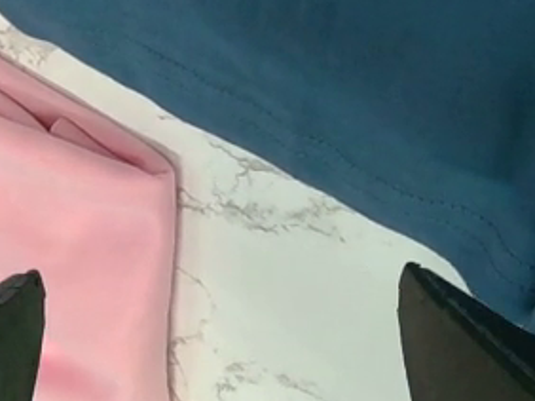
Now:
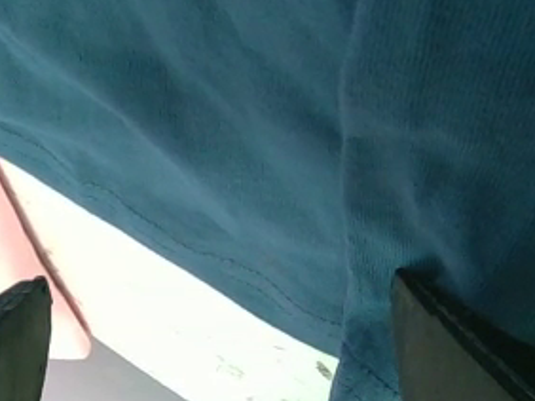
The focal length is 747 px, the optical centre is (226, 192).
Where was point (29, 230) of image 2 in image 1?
[167, 313]
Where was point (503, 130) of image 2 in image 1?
out of view
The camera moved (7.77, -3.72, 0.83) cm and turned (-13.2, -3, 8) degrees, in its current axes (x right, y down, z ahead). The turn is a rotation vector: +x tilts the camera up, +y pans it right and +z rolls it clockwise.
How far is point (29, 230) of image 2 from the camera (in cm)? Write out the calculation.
Match in image 1: (167, 313)
Lens distortion: small
Corrected for the turn = (167, 313) rotated by (13.2, 3, -8) degrees = (212, 144)
Parallax in x = 212 − 29 = 183 px
Pixels from centre = 212 − 226 = -14 px
Depth = (focal length × move right − pixels from centre × move ahead) / parallax = (747 × 7.77 − (-14) × 0.83) / 183 = (5804.19 − (-11.62)) / 183 = 5815.81 / 183 = 31.8 cm
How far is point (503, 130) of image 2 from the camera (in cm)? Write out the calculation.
Match in image 1: out of view, so can't triangulate
Depth ≈ 9.6 cm
